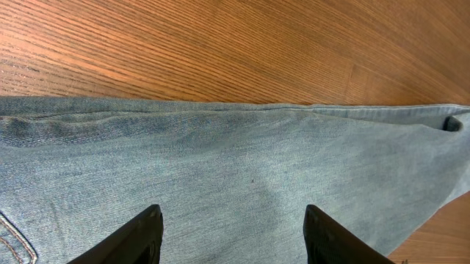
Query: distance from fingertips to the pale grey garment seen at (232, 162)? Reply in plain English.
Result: Around 113 mm, I'd say.
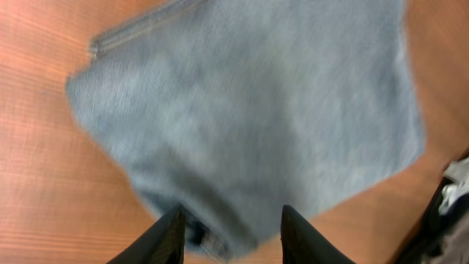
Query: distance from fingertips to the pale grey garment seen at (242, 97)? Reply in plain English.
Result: Around 134 mm, I'd say.
